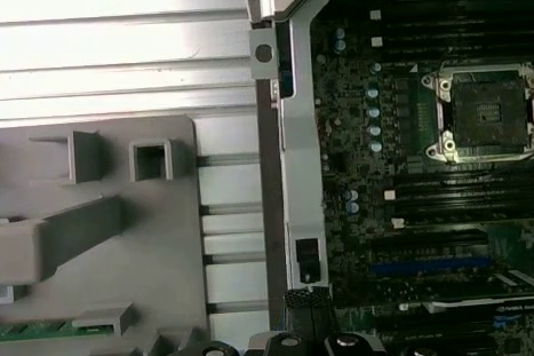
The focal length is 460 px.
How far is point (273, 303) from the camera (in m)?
0.352
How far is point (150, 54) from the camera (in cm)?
37.1
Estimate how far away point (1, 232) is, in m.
0.222
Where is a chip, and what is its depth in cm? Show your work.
Position in the image: (491, 110)
Endpoints: (453, 114), (526, 111)
Apparent size = √((526 − 453)² + (114 − 111)²) = 73 px
True size ≈ 5.7 cm
Depth = focal length × true size ÷ apparent size = 460 × 5.7 ÷ 73 = 35.9 cm
